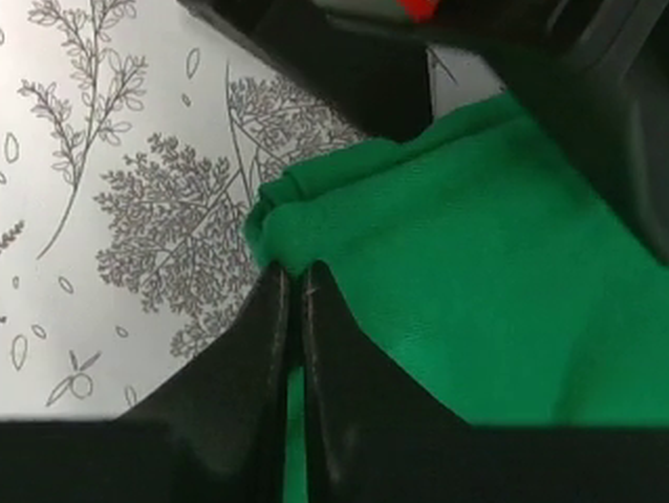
### the depth at the bright green t-shirt at 619,311 (millimeters)?
approximately 229 mm

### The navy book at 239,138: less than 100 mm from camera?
no navy book visible

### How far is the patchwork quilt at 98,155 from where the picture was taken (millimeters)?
can't see any patchwork quilt

